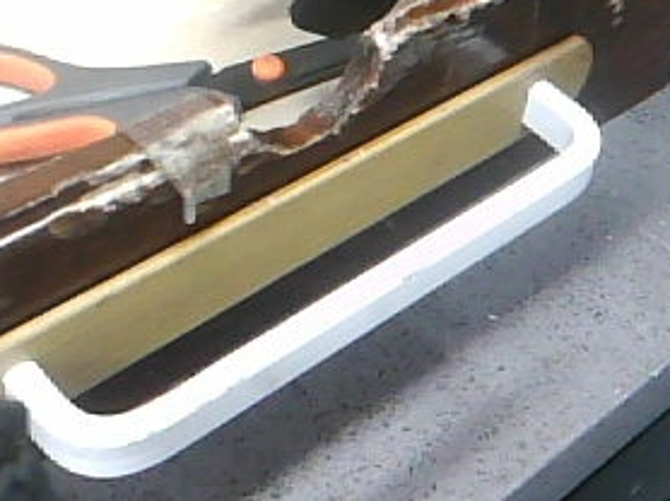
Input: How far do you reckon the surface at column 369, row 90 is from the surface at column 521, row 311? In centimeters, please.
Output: 20.5 centimeters
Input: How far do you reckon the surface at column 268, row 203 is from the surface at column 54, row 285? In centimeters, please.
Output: 5.1 centimeters
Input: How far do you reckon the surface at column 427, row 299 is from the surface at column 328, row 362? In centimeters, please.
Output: 4.9 centimeters
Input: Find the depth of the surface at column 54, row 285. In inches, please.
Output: 9.4 inches
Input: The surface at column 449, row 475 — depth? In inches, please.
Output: 15.9 inches
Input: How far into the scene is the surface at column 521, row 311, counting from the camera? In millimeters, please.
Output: 454 millimeters
